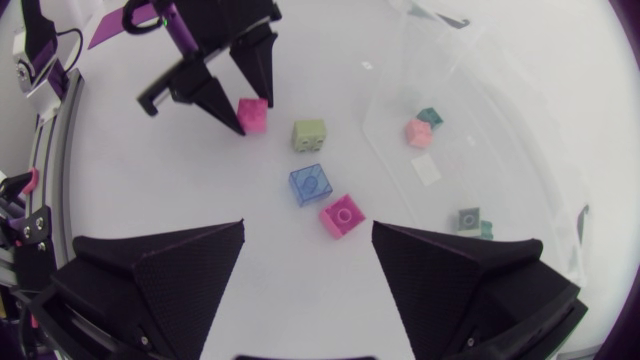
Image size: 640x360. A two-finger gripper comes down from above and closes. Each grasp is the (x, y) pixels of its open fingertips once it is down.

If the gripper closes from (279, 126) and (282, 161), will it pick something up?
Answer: No

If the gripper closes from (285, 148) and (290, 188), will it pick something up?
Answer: No

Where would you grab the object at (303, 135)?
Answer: [[283, 141], [328, 144]]

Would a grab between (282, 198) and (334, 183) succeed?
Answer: Yes

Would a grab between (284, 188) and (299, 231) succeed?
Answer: No

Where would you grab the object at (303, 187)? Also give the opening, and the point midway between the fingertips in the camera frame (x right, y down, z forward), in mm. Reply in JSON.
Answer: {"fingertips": [[283, 197], [331, 180]], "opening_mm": 55, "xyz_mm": [-3, 20, 230]}

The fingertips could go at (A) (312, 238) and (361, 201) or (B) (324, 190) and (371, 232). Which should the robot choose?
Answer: A

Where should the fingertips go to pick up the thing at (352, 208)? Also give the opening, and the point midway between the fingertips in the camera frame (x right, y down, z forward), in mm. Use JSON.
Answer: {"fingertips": [[317, 234], [358, 205]], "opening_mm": 54, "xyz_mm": [28, 50, 221]}

